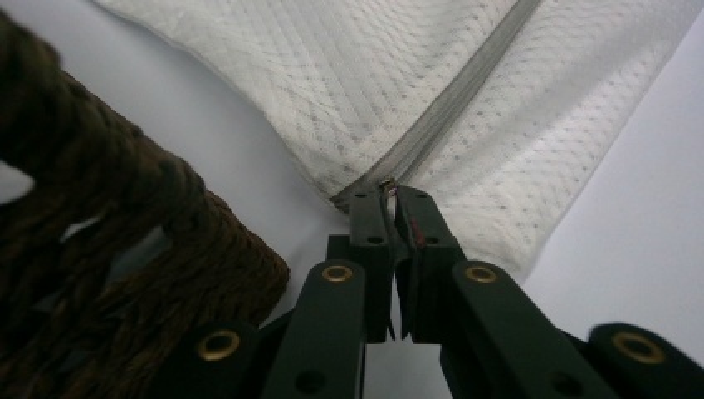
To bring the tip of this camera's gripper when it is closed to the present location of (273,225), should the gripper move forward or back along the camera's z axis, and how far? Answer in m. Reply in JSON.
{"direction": "forward", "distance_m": 0.031}

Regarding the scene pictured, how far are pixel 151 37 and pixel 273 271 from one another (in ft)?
0.484

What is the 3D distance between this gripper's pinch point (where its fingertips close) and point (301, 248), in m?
0.042

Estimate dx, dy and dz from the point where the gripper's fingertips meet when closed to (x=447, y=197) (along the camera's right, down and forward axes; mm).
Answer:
(24, -8, 15)

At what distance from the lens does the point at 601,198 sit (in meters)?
0.142

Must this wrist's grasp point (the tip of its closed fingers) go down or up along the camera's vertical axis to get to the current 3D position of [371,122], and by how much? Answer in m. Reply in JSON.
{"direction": "up", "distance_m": 0.034}

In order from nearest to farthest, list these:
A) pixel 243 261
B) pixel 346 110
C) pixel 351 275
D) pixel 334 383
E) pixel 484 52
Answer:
pixel 334 383, pixel 351 275, pixel 243 261, pixel 346 110, pixel 484 52

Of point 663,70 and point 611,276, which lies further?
point 663,70

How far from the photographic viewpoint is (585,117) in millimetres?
146

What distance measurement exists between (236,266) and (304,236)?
0.169ft

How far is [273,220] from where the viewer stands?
146 mm

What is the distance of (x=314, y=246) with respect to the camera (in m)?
0.141

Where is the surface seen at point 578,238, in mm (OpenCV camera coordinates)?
(86, 15, 137)

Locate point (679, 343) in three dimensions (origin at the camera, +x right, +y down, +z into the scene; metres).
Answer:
(0.112, 0.049, 0.122)

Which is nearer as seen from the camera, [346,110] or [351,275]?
[351,275]

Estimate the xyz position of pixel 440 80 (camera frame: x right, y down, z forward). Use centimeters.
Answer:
(3.4, -4.6, 13.9)

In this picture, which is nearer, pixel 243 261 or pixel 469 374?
pixel 469 374

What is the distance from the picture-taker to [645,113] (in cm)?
15.4

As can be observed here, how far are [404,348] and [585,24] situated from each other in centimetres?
16.6

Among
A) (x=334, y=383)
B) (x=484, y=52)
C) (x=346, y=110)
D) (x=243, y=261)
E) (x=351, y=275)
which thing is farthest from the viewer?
(x=484, y=52)

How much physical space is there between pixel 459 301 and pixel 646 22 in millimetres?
184

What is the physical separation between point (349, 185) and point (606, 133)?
0.110 metres

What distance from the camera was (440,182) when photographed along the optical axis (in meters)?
0.133

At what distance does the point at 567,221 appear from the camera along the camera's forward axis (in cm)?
13.7

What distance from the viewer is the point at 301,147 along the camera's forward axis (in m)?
0.120

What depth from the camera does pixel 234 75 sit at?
13.5 centimetres

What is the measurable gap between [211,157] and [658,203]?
0.183m
